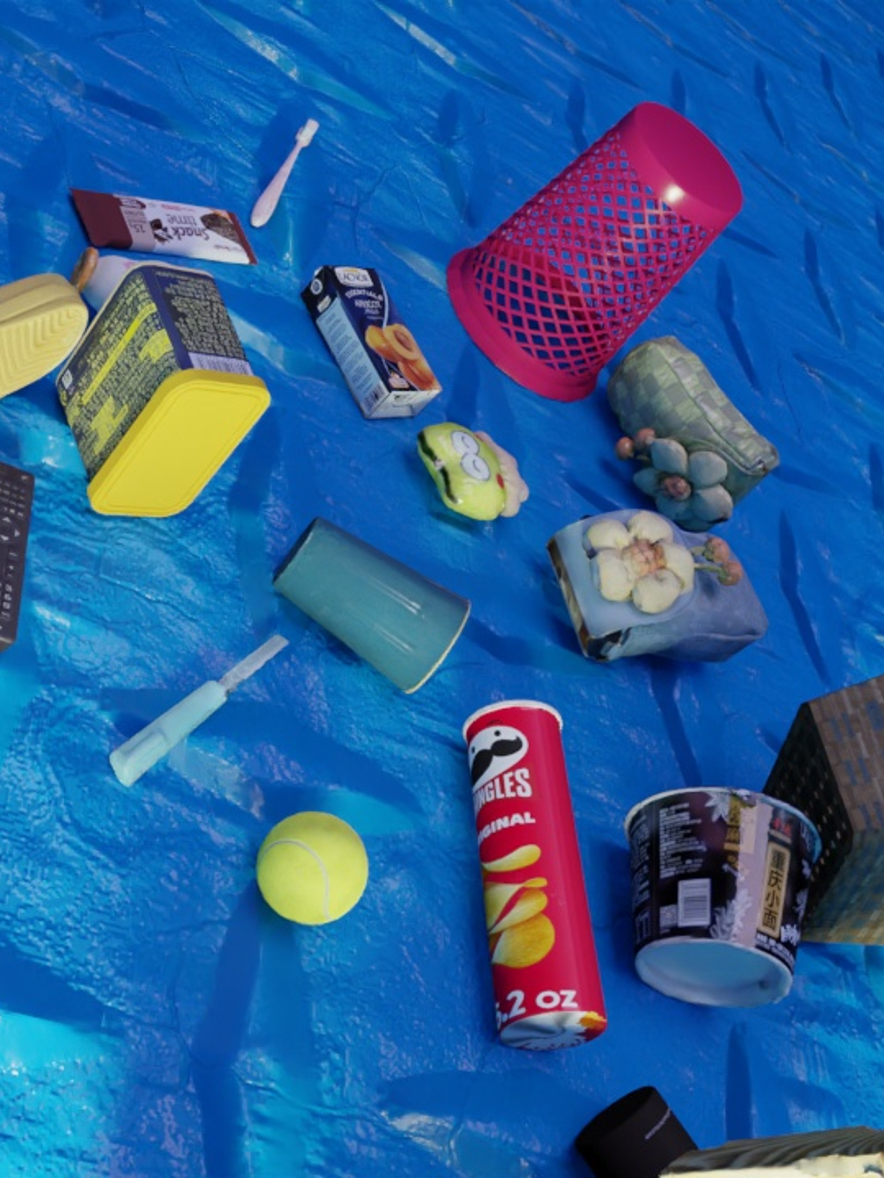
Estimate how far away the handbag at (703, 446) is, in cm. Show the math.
Edges: (619, 361), (739, 501)
True span across the view ≈ 17.0 cm
Apparent span = sqrt((739 - 619)^2 + (501 - 361)^2) = 184 px
Focal length ≈ 1500 px
Depth = focal length * true span / apparent span = 1500 * 17.0 / 184 = 138.6 cm
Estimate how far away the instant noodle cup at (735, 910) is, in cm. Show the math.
Edges: (722, 787), (722, 1007)
True span across the view ≈ 15.2 cm
Apparent span = 1007 - 787 = 220 px
Depth = focal length * true span / apparent span = 1500 * 15.2 / 220 = 103.6 cm
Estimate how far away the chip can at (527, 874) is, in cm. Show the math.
Edges: (506, 700), (554, 1048)
True span across the view ≈ 23.1 cm
Apparent span = sqrt((554 - 506)^2 + (1048 - 700)^2) = 351 px
Depth = focal length * true span / apparent span = 1500 * 23.1 / 351 = 98.7 cm
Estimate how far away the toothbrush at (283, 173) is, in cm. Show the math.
Edges: (313, 118), (253, 227)
True span across the view ≈ 10.8 cm
Apparent span = sqrt((313 - 253)^2 + (227 - 118)^2) = 124 px
Depth = focal length * true span / apparent span = 1500 * 10.8 / 124 = 130.6 cm
